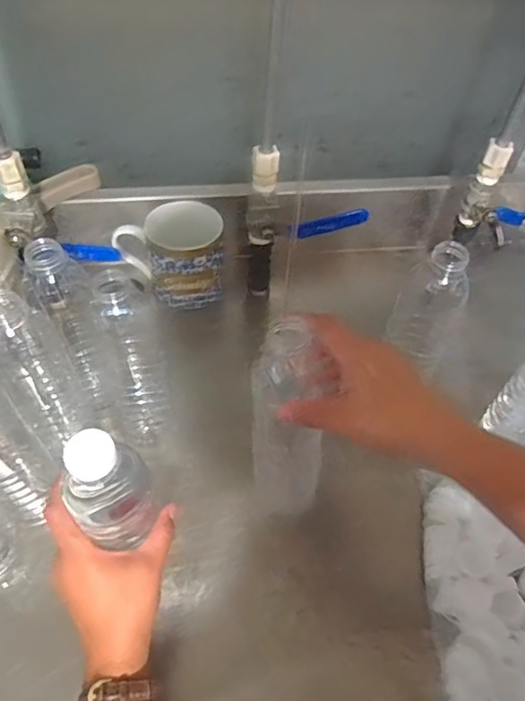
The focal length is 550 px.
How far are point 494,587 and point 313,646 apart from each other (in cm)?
16.3

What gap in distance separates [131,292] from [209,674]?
424mm

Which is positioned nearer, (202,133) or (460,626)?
(460,626)

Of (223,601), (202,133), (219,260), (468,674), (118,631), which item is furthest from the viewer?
(202,133)

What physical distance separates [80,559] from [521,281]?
67.4cm

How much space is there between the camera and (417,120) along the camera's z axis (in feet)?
2.484

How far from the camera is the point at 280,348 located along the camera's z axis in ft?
1.325

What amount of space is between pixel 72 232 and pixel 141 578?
43.8 centimetres

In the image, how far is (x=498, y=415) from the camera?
555mm

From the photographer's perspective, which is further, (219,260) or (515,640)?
(219,260)

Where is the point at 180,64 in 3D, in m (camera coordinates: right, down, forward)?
(-0.108, -0.376, 0.716)

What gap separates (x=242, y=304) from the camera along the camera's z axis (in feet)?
2.372

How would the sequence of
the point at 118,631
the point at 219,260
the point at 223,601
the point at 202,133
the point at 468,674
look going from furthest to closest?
the point at 202,133 > the point at 219,260 > the point at 223,601 > the point at 468,674 > the point at 118,631

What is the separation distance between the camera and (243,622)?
1.556 ft

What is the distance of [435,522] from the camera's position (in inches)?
20.12

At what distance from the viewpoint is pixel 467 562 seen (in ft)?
1.583

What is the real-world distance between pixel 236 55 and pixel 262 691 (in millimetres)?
715

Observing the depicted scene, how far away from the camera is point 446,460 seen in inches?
14.42

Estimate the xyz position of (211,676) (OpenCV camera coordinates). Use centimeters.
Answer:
(-4.1, 26.7, 44.8)

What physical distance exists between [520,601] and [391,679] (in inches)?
5.27

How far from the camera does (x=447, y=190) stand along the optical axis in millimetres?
695

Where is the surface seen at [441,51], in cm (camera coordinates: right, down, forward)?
(24.0, -40.1, 73.4)

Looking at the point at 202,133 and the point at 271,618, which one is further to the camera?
the point at 202,133
